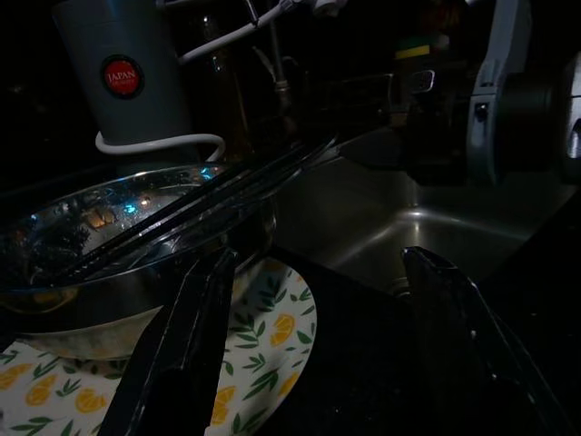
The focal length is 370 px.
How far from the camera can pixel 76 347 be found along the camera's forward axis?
17.3cm

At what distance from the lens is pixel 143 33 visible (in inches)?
16.74

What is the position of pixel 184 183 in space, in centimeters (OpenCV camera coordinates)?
(-8.1, -2.3, 27.8)

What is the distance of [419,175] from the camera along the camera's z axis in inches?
8.51

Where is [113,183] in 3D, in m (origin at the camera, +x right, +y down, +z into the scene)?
(-0.136, -0.024, 0.283)

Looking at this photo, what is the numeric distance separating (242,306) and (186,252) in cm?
9.9

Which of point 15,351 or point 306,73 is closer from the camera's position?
point 15,351

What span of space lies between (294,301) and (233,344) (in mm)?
46

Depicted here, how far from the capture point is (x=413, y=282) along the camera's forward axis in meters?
0.105

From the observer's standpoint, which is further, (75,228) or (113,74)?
(113,74)

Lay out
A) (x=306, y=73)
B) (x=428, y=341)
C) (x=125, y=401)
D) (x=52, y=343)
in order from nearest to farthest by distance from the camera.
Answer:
(x=125, y=401)
(x=428, y=341)
(x=52, y=343)
(x=306, y=73)

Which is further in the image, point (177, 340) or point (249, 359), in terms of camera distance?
point (249, 359)

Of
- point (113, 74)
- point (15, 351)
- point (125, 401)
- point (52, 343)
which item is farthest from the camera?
point (113, 74)

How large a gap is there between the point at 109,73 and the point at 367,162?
0.344 meters

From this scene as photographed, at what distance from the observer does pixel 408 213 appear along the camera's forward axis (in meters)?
0.776

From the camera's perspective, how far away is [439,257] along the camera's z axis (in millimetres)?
99

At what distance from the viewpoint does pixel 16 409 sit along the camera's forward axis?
196mm

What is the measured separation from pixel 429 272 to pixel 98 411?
182 millimetres

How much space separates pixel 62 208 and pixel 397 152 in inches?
9.01

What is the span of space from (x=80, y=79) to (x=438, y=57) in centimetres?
72.7

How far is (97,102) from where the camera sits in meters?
0.440

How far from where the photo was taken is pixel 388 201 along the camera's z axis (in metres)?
0.760

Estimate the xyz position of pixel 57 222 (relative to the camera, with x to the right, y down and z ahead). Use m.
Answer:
(-0.159, 0.005, 0.250)
